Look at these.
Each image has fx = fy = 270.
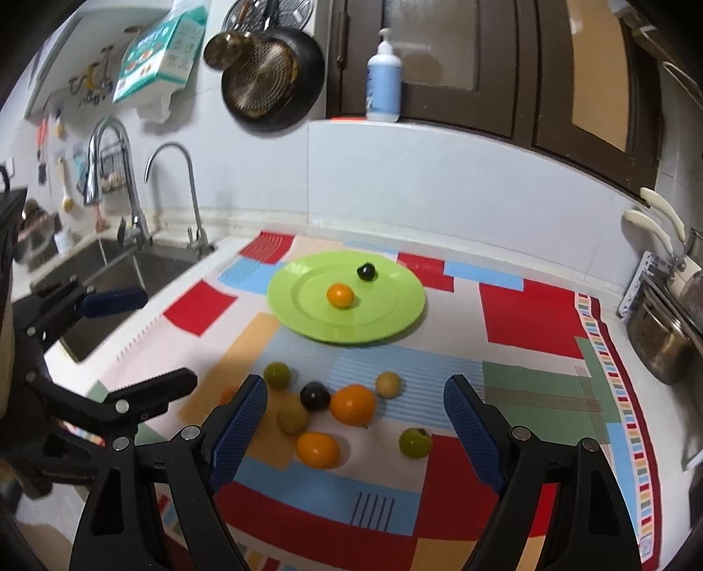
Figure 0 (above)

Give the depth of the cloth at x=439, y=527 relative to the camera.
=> roughly 5.8 inches
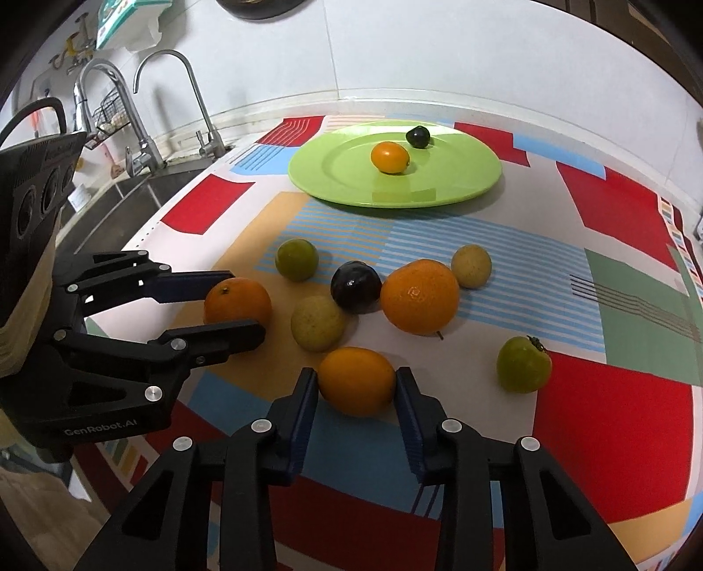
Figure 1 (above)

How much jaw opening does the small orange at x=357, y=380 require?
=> roughly 1.3 inches
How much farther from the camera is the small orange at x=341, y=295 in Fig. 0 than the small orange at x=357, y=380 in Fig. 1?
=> 9.5 inches
